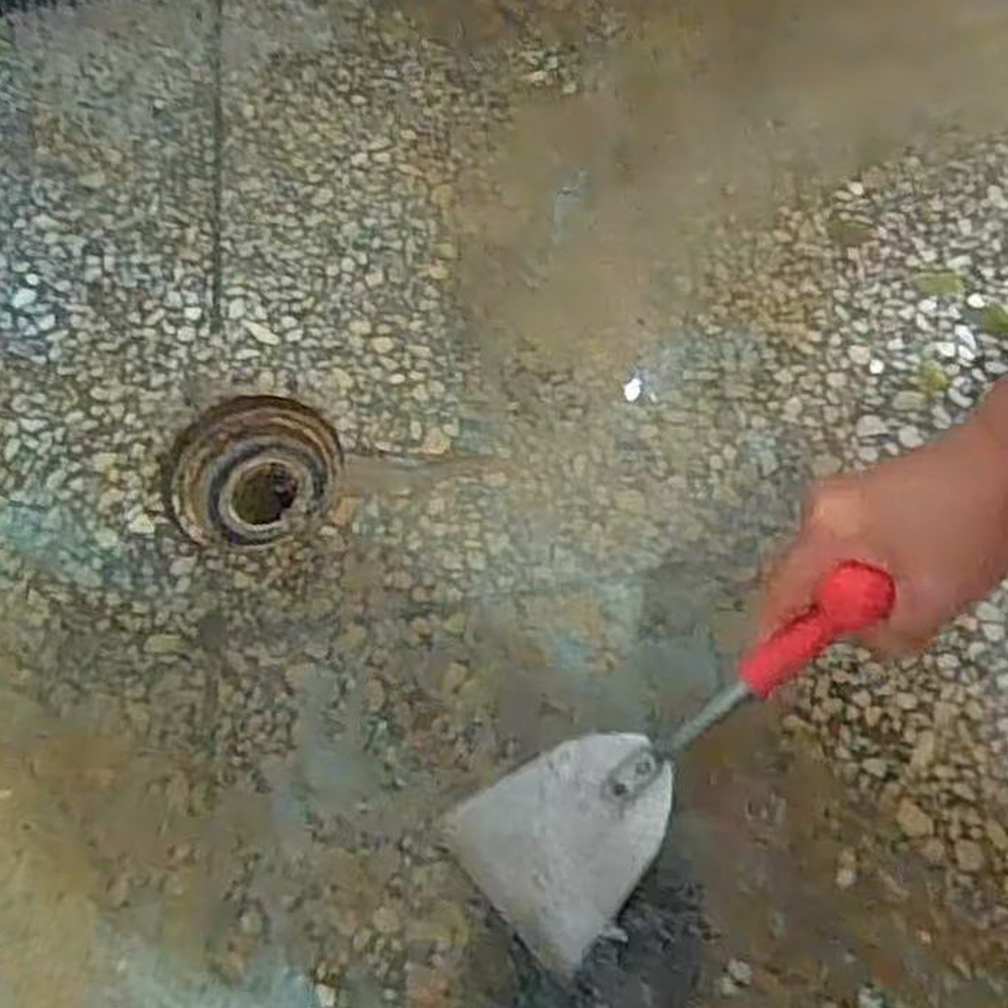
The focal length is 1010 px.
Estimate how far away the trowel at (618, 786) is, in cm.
45.4
